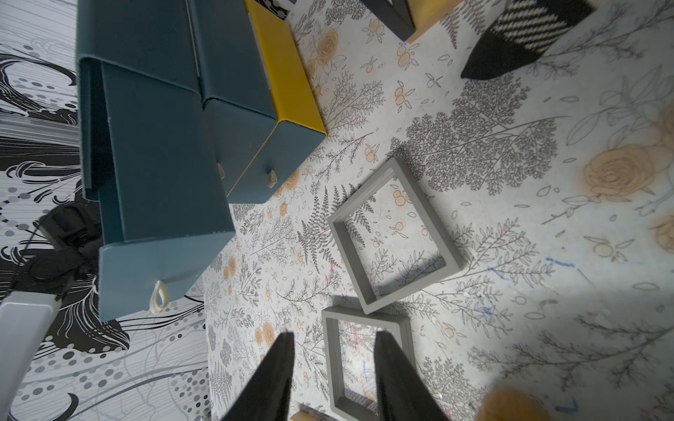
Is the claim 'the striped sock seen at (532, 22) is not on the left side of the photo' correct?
yes
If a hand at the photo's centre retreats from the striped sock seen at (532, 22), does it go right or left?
left
